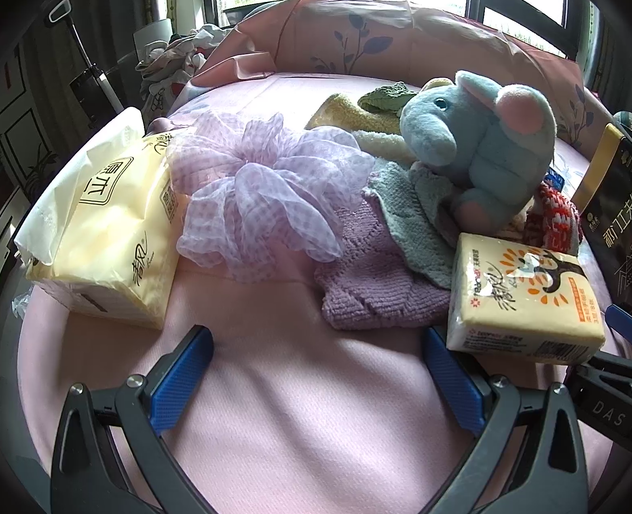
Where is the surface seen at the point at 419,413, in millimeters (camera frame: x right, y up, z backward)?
(41, -63, -78)

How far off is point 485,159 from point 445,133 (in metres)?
0.03

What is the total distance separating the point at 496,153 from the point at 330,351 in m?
0.13

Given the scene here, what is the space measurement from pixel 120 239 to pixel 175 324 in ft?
0.16

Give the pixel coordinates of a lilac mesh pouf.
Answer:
(262, 196)

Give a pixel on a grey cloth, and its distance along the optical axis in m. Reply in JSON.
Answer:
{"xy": [416, 228], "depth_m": 0.118}

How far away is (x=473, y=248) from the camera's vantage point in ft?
0.29

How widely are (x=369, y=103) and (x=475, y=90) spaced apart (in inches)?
5.07

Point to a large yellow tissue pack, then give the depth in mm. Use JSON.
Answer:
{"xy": [113, 232], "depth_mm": 79}

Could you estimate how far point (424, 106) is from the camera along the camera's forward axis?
11.0cm

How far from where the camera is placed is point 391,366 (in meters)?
0.09

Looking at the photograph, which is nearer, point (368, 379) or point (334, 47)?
point (368, 379)

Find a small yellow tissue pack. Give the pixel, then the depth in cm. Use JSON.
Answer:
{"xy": [521, 297], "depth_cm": 6.6}

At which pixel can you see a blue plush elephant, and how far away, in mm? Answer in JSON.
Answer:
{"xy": [476, 135], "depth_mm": 101}

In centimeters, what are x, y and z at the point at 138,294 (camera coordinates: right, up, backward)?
(-7.5, -1.5, -8.4)

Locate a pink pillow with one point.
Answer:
[400, 42]

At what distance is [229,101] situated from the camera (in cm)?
27.8

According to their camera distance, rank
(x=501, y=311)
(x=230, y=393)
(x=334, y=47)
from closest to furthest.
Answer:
(x=501, y=311) → (x=230, y=393) → (x=334, y=47)

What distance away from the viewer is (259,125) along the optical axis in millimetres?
125

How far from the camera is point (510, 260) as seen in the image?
7.9 centimetres

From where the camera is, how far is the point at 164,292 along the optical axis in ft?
0.35

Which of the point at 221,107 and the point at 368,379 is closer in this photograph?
the point at 368,379

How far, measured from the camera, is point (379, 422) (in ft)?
0.26
